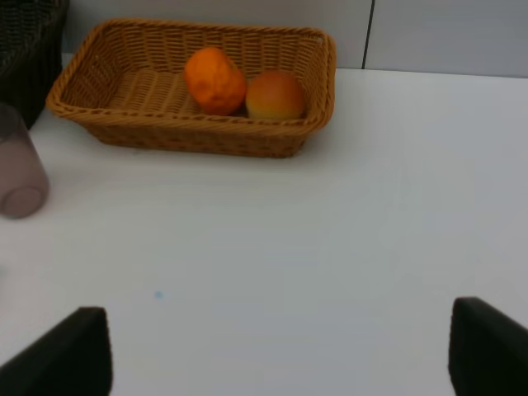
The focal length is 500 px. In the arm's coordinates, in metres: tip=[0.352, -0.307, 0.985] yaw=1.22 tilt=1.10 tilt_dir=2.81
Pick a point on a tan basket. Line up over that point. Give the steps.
Tan basket: at (198, 137)
Spot straight below the gripper: below the picture
Error right in the picture ~ -0.078 m
Error up in the picture ~ 0.332 m
Picture right, in the arm's axes = (cos(yaw), sin(yaw)) = (cos(1.22), sin(1.22)) = (0.344, 0.939)
Picture up, in the arm's axes = (-sin(yaw), cos(yaw)) = (-0.939, 0.344)
Move = error right * picture right + error up * picture up = -0.078 * (0.344, 0.939) + 0.332 * (-0.939, 0.344) = (-0.339, 0.041) m
Goal = tip + move = (0.352, -0.307) + (-0.339, 0.041) = (0.013, -0.266) m
Distance to move = sqrt((-0.339)**2 + 0.041**2) = 0.341 m
Lined up before moving (within 0.02 m)? 0.341 >= 0.02, so no
